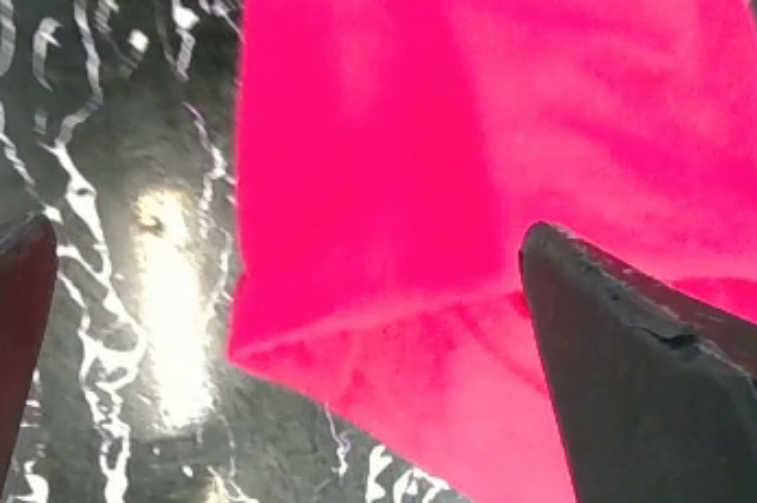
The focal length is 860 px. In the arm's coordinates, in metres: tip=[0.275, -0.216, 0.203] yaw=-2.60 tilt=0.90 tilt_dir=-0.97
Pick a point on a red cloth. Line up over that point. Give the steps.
Red cloth: at (502, 44)
Where the gripper would land: (317, 212)
Error right in the picture ≈ 0.056 m
Error up in the picture ≈ 0.053 m
Picture right, in the arm's axes = (cos(yaw), sin(yaw)) = (cos(-2.60), sin(-2.60)) = (-0.857, -0.516)
Picture up, in the arm's axes = (-sin(yaw), cos(yaw)) = (0.516, -0.857)
Move = error right × picture right + error up × picture up = 0.056 × (-0.857, -0.516) + 0.053 × (0.516, -0.857) = (-0.021, -0.074) m
New position = tip + move = (0.275, -0.216) + (-0.021, -0.074) = (0.254, -0.290) m
Distance to move = √((-0.021)² + (-0.074)²) = 0.077 m
Lined up already (within 0.02 m)? 0.077 ≥ 0.02, so no
